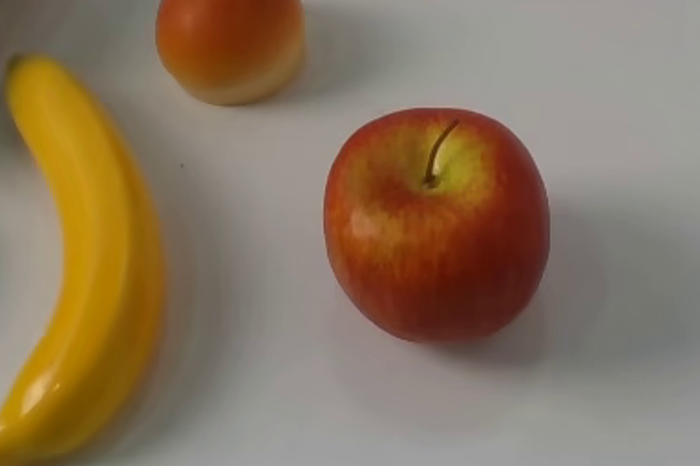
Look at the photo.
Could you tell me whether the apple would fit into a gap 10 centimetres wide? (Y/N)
Y

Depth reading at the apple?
Approximately 35 centimetres.

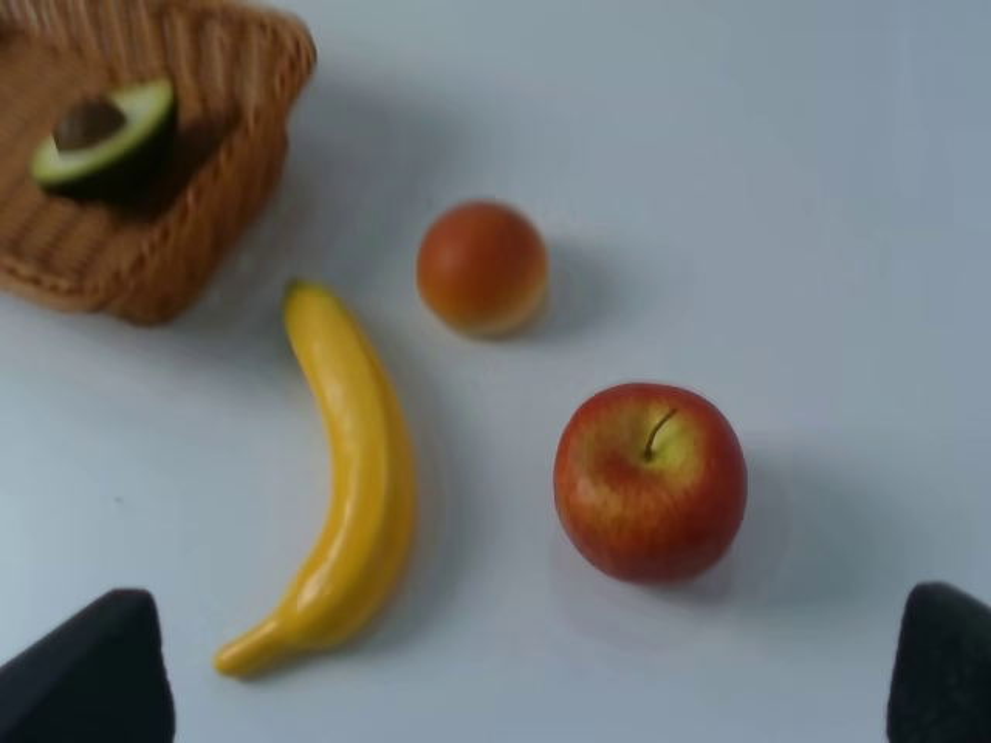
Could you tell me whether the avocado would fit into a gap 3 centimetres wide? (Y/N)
N

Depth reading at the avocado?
Approximately 47 centimetres.

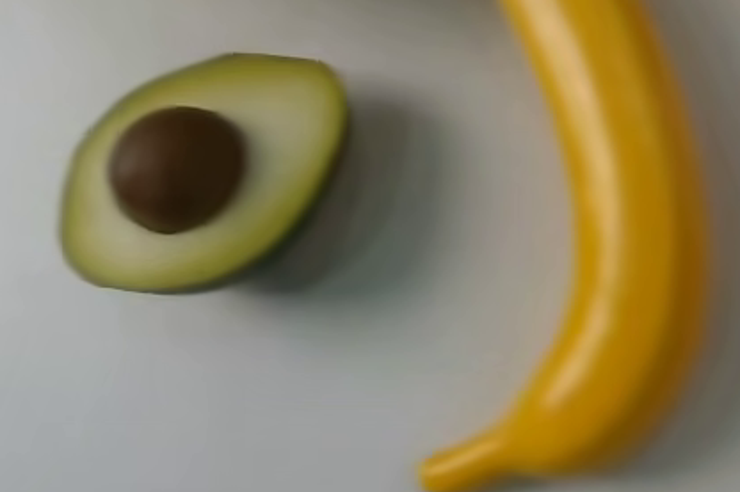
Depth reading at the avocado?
Approximately 30 centimetres.

